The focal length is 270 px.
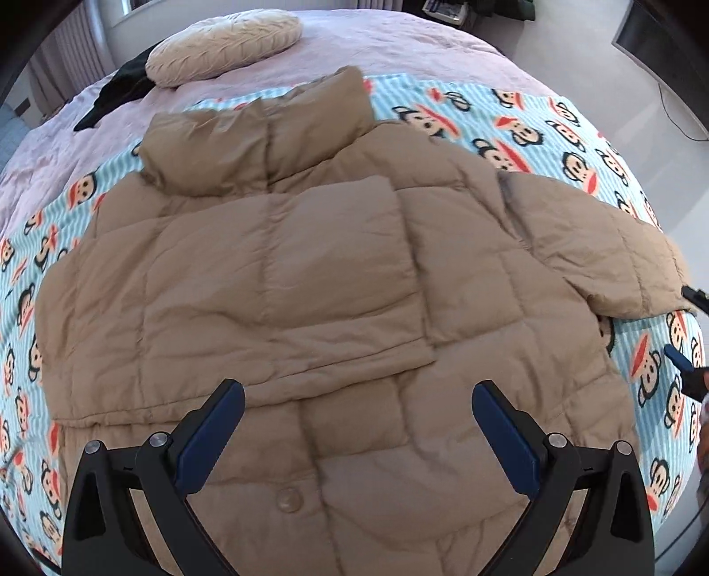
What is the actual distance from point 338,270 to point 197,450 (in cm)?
12.2

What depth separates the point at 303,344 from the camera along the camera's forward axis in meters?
0.15

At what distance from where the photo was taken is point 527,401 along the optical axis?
5.73 inches

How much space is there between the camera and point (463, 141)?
272 millimetres

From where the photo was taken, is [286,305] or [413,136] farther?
[413,136]

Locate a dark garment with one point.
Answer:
(113, 97)

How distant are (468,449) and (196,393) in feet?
0.53

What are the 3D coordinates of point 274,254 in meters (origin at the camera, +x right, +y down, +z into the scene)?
(-0.052, -0.030, 0.164)

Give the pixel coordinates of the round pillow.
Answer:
(223, 46)

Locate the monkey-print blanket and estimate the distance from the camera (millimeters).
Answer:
[531,132], 288 millimeters

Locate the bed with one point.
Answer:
(399, 40)

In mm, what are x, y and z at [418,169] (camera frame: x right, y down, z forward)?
(51, -112, 207)

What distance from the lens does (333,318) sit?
15.9 cm

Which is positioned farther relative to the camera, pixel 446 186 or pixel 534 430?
pixel 446 186

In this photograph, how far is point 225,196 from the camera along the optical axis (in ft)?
0.65

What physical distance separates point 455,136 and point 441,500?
35.7 centimetres

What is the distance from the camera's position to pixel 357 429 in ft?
0.47

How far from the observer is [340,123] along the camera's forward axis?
0.20 meters

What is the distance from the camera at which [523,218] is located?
0.660 feet

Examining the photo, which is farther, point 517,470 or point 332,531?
point 332,531

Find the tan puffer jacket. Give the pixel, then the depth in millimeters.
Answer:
[309,283], 159 millimeters

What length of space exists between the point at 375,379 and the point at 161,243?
184 millimetres
